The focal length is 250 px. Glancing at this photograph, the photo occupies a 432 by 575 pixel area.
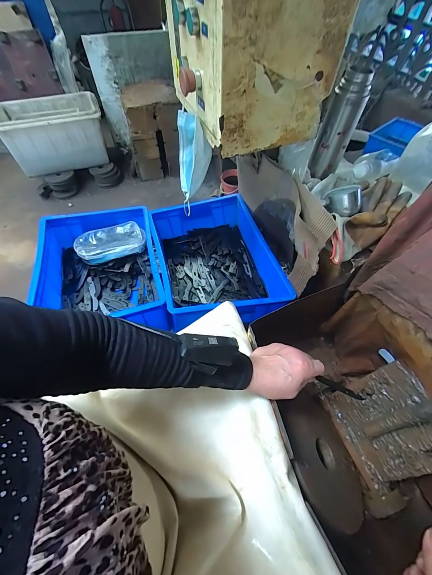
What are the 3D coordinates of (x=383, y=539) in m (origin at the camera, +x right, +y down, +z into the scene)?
(0.279, 0.421, 0.425)

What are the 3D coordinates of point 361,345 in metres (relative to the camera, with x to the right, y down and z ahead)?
(0.299, 0.120, 0.524)

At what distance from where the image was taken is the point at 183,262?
81.1cm

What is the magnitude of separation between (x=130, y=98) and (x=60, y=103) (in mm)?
478

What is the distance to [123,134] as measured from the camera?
1983 millimetres

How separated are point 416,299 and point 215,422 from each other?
0.361 meters

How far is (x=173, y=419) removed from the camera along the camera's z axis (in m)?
0.401

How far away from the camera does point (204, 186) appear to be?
2.151 m

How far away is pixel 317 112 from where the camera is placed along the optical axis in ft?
1.468

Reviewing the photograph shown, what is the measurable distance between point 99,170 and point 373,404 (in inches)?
84.64

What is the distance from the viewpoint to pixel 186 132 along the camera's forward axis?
512 millimetres

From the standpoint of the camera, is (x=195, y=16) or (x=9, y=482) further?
(x=195, y=16)

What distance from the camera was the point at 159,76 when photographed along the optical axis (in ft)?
6.158

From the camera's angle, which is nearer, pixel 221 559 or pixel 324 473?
pixel 221 559

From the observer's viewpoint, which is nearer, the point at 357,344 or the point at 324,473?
the point at 324,473

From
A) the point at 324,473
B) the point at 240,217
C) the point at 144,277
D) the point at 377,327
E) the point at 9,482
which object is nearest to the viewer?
the point at 9,482

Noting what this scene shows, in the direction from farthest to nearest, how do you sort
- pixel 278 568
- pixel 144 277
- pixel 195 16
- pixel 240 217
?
pixel 240 217 → pixel 144 277 → pixel 195 16 → pixel 278 568

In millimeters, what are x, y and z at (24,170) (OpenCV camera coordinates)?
(-1389, -853, 1847)

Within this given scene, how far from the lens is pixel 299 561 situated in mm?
314

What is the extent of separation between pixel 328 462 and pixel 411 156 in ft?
2.193

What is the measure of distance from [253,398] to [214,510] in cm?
16.4

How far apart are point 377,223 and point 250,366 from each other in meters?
0.365

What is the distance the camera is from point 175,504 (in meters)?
0.362
